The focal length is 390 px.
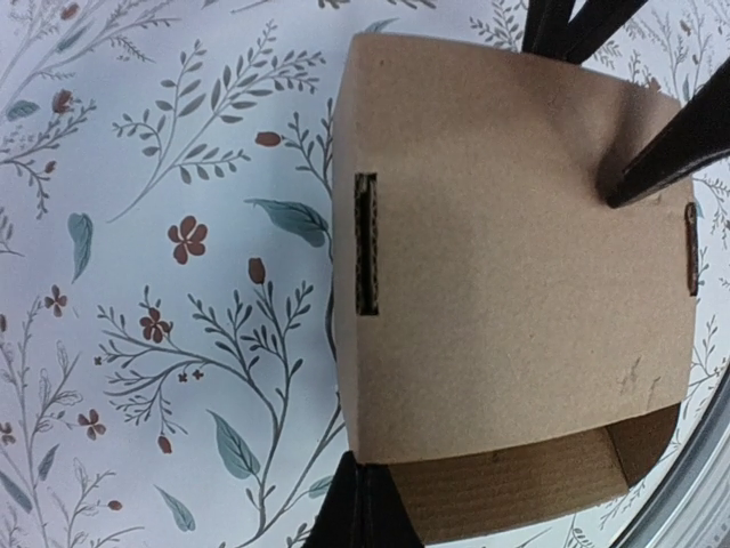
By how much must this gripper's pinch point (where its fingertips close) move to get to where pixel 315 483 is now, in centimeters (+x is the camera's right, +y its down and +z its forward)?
(-1.9, 3.5, 4.9)

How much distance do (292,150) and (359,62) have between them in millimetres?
64

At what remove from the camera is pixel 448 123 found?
0.08 metres

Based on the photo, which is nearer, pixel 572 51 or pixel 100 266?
pixel 572 51

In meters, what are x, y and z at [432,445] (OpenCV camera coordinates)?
(0.016, 0.041, 0.082)

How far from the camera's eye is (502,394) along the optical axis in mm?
84

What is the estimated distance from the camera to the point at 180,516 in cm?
13.5

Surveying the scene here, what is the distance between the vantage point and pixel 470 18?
0.15 m

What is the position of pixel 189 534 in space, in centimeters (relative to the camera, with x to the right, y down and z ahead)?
(-7.8, 12.0, 13.5)

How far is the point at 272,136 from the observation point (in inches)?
5.43

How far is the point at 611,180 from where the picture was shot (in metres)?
0.09

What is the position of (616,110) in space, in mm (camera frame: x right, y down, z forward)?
(73, -45, 89)

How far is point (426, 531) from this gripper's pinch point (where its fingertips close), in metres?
0.04

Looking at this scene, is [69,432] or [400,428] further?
[69,432]

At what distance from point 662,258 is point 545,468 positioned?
80 mm

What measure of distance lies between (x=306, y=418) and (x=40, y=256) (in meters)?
0.13

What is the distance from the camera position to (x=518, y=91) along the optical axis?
8.5 cm

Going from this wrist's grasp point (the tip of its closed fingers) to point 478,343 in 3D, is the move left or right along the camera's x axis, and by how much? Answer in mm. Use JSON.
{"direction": "right", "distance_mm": 26}

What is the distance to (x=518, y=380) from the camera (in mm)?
85

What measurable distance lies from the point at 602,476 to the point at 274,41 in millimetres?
212

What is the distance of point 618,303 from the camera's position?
0.09m

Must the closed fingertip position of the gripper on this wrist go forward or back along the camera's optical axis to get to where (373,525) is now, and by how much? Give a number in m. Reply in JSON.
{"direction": "back", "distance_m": 0.031}

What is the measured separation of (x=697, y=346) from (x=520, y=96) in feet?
0.64

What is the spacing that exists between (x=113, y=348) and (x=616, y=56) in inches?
10.90

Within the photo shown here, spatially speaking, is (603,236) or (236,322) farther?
(236,322)
